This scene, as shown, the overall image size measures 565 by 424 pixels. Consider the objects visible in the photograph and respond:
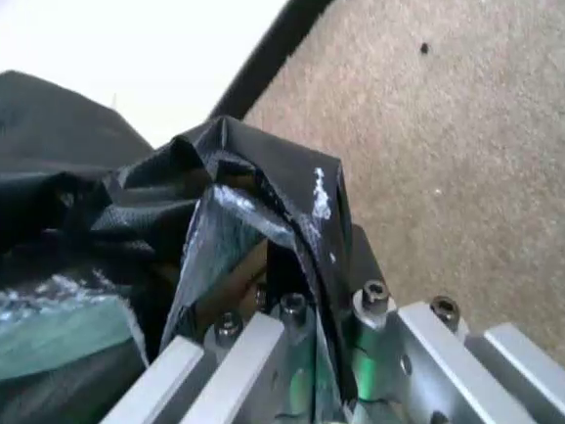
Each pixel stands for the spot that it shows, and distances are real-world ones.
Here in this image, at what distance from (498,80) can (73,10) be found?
509mm

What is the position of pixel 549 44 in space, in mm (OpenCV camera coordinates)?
(219, -103, 265)

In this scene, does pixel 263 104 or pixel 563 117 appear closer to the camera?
pixel 563 117

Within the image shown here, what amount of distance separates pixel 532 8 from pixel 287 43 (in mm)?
309

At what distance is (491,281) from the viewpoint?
0.239 meters

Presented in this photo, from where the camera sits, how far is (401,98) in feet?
1.154

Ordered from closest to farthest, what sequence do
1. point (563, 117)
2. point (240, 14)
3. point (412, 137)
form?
point (563, 117), point (412, 137), point (240, 14)

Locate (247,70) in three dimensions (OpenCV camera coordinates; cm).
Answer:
(-5.8, -17.4, 52.1)

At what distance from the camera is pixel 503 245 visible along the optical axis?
242 mm

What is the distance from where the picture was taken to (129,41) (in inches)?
18.09

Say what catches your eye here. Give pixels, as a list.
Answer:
- garbage bag (248, 215)

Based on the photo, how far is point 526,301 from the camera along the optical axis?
0.222 m

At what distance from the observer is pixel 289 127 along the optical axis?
1.567 ft

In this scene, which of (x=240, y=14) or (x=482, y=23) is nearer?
(x=482, y=23)

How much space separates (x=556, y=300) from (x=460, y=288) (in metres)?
0.057

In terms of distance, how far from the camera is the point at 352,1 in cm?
44.9

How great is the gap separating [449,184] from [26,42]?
0.552 m

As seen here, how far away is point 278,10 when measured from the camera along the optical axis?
0.473 meters
